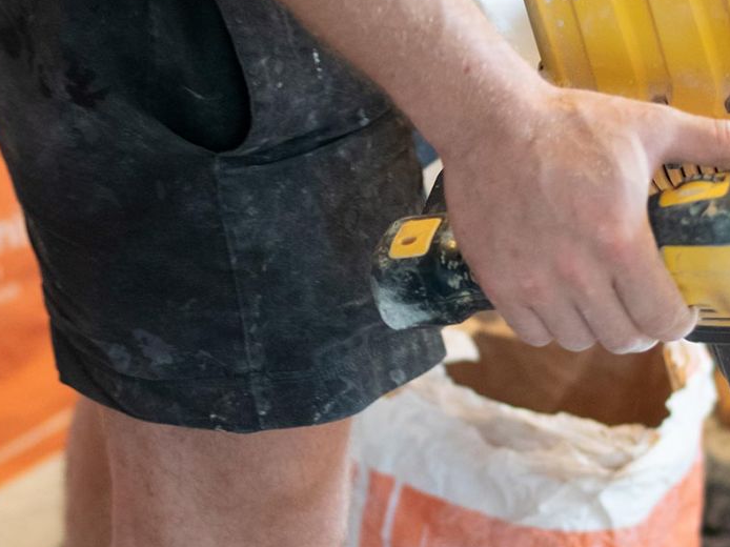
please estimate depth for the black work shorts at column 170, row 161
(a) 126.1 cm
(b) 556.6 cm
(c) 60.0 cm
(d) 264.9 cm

(a) 126.1 cm

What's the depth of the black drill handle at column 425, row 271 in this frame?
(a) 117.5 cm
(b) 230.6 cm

(a) 117.5 cm

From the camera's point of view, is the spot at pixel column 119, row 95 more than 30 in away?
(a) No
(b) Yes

(b) Yes

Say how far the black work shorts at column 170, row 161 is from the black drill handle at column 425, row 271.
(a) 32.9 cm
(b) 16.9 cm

(b) 16.9 cm

